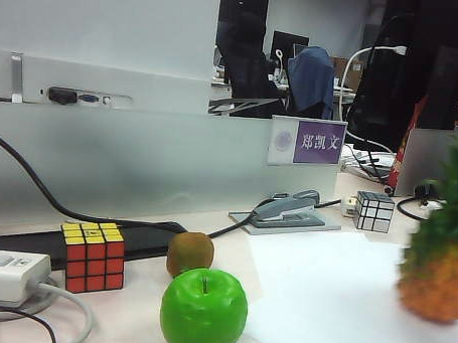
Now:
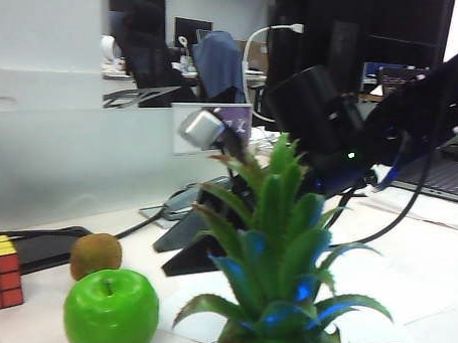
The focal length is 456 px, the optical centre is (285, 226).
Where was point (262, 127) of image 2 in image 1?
[351, 144]
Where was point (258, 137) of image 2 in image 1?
[346, 154]
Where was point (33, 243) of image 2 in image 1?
[131, 233]
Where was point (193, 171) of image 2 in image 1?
[282, 182]
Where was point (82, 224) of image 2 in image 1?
[177, 221]
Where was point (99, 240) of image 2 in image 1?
[195, 239]
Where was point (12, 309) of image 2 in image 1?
[113, 292]
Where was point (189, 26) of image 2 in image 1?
[286, 40]
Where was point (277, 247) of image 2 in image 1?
moved
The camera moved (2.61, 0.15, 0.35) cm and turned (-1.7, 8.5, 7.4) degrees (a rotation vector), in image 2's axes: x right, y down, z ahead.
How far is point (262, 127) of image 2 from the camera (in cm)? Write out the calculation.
Match in image 1: (351, 144)
Lens distortion: small
Corrected for the turn = (351, 144) rotated by (1.7, -8.5, -7.4) degrees = (271, 127)
Parallax in x = 271 − 262 = 9 px, too small to triangulate
Depth by eye ≈ 122.4 cm
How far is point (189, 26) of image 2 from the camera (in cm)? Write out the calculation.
Match in image 1: (286, 40)
Lens distortion: small
Corrected for the turn = (286, 40) rotated by (1.7, -8.5, -7.4) degrees = (192, 27)
Parallax in x = 192 − 189 = 3 px, too small to triangulate
Depth by eye ≈ 487.6 cm
